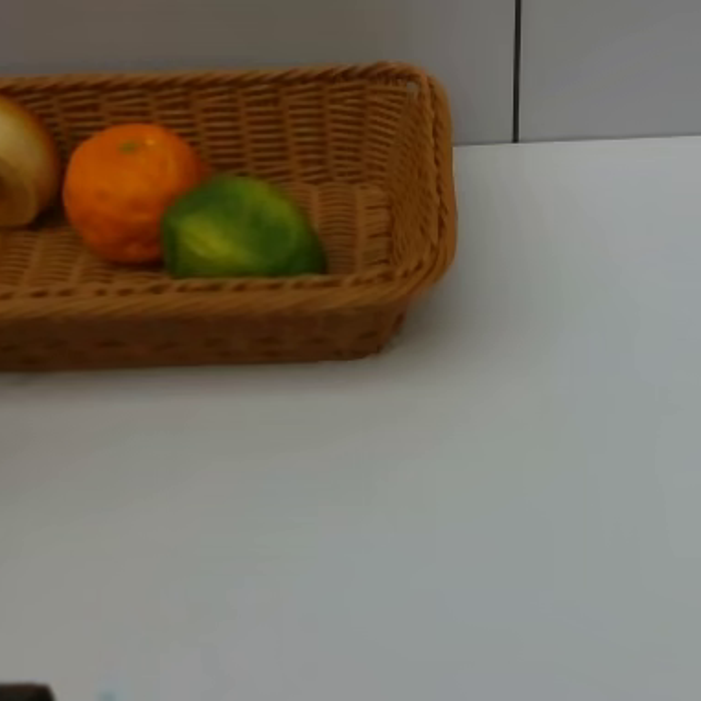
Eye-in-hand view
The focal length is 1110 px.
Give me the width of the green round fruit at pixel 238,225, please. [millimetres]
68 mm
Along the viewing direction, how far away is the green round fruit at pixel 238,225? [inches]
19.9 in
